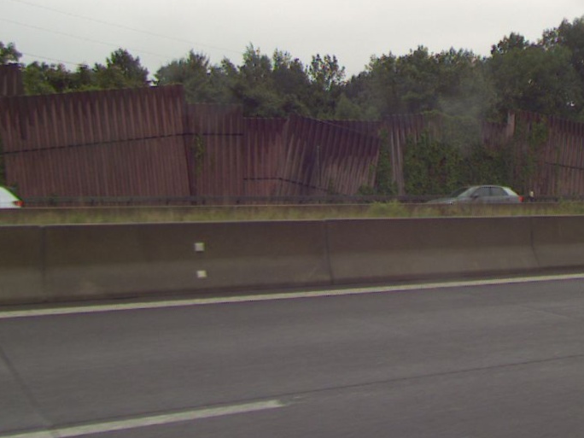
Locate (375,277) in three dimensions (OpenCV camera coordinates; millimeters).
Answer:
(1125, 733, 11182)

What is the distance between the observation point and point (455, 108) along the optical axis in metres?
43.5

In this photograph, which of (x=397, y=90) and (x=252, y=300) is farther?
(x=397, y=90)

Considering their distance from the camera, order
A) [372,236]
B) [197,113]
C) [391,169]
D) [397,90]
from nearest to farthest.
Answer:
1. [372,236]
2. [197,113]
3. [391,169]
4. [397,90]

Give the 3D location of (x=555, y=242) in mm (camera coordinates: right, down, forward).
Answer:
(4099, 349, 12787)

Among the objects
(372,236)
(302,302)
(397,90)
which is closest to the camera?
(302,302)

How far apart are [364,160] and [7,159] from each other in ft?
46.1

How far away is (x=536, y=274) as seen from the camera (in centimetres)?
1112

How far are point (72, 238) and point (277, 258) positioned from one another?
2526mm

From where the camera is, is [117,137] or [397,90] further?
[397,90]

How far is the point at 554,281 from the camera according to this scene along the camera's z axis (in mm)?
10838

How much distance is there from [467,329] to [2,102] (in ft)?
81.9

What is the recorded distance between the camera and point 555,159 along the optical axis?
132 ft

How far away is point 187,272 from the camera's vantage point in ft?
33.4

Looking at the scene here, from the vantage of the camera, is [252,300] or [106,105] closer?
[252,300]

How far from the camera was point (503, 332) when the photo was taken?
7.60 meters

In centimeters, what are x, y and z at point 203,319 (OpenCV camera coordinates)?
(-84, 93, 835)

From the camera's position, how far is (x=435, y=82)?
1789 inches

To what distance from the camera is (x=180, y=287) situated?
10089mm

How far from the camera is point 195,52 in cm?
5901

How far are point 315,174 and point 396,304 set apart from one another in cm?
2483

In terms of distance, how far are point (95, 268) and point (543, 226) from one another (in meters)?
6.76

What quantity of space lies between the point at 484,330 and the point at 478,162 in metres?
31.5
